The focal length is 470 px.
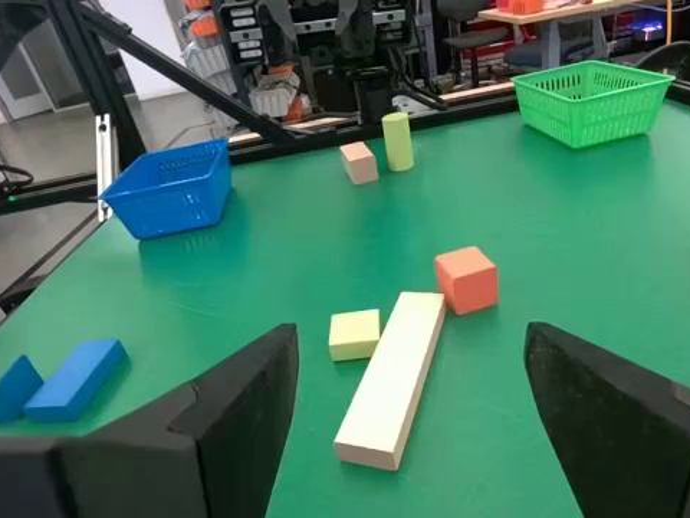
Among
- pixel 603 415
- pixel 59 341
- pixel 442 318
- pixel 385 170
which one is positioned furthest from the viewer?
pixel 385 170

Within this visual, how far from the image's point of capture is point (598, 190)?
0.40 m

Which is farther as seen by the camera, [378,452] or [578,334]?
[578,334]

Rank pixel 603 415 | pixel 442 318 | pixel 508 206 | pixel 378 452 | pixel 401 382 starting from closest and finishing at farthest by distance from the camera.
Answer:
pixel 603 415 < pixel 378 452 < pixel 401 382 < pixel 442 318 < pixel 508 206

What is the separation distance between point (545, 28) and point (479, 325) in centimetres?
252.6

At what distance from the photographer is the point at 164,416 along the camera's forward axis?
0.208 feet

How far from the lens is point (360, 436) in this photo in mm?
217

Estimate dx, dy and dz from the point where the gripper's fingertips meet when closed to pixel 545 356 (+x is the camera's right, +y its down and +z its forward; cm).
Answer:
(2.6, 0.1, -1.4)

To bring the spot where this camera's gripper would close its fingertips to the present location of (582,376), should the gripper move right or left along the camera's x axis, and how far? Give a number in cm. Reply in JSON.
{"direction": "right", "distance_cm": 2.7}

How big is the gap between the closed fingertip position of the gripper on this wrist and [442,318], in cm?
18.1

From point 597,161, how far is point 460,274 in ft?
0.87

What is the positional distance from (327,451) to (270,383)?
0.542ft

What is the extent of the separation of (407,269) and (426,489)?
6.98 inches

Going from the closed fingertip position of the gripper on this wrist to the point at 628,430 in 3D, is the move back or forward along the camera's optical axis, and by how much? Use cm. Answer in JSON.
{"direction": "back", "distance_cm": 4.0}

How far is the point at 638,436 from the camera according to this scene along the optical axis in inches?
2.61

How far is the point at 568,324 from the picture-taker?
269 millimetres

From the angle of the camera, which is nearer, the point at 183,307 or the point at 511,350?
the point at 511,350

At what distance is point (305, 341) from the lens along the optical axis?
0.31 metres

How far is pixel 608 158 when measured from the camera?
0.45 metres

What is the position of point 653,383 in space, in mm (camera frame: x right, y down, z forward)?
(49, 20, 71)

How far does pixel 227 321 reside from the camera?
342 millimetres

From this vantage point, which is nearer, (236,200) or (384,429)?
(384,429)

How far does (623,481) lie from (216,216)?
453 millimetres

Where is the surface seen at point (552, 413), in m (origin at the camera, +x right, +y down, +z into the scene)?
(0.042, 0.031, 0.091)

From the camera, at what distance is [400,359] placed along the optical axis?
253 millimetres

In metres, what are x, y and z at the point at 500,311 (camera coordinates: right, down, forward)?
(0.100, 0.034, 0.291)

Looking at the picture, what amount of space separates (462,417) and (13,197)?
0.74m
